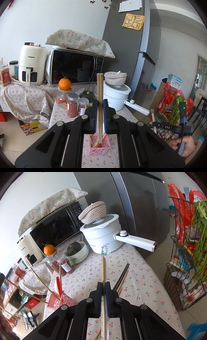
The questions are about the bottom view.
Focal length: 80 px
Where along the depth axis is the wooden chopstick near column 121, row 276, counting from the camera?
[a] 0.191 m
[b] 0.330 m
b
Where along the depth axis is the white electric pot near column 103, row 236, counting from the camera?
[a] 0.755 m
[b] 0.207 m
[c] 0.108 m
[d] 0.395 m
d
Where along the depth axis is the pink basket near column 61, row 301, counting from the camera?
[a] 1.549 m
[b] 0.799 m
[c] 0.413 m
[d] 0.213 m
d
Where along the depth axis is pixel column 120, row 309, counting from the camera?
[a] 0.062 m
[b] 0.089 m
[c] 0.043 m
a
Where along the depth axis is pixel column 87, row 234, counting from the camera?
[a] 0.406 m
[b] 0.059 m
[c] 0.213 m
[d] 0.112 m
a
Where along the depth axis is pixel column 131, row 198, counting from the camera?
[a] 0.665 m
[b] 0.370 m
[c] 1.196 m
b
